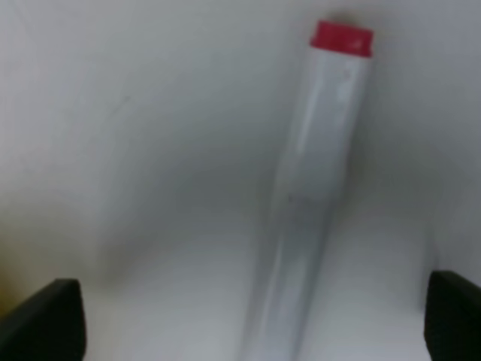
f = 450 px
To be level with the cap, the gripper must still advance 1.4 cm.
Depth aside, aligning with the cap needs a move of 2.1 cm right and 6.4 cm up.
